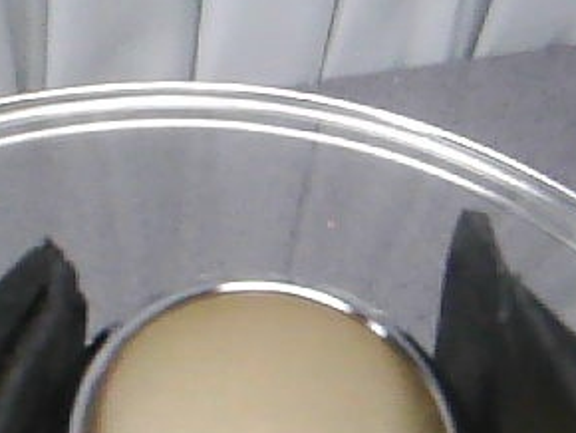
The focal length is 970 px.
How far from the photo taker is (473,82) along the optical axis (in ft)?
2.24

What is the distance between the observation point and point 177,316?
10.8 centimetres

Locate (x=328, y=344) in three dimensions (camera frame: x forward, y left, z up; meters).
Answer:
(0.107, -0.004, -0.014)

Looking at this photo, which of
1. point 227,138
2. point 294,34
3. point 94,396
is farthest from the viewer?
point 294,34

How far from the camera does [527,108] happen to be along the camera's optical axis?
0.67 m

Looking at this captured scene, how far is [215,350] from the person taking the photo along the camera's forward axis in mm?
106

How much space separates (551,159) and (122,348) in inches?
21.91

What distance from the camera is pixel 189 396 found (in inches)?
3.98

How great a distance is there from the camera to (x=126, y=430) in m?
0.10

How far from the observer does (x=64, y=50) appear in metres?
0.56

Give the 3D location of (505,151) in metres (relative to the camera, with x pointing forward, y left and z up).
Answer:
(0.627, -0.140, 0.042)

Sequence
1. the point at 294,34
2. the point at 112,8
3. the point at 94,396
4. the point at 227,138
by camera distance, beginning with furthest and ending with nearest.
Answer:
the point at 294,34 → the point at 112,8 → the point at 227,138 → the point at 94,396

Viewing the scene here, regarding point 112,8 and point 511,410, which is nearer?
point 511,410

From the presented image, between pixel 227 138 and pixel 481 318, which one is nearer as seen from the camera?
pixel 481 318

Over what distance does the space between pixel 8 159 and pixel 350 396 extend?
124 mm

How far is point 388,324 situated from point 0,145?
11.8cm

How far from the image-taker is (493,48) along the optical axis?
2.334 feet

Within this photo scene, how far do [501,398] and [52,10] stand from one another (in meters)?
0.47

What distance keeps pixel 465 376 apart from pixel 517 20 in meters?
0.62

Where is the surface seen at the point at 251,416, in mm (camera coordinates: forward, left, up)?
(100, 4, -20)

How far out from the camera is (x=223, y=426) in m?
0.10

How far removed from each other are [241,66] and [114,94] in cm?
42.1
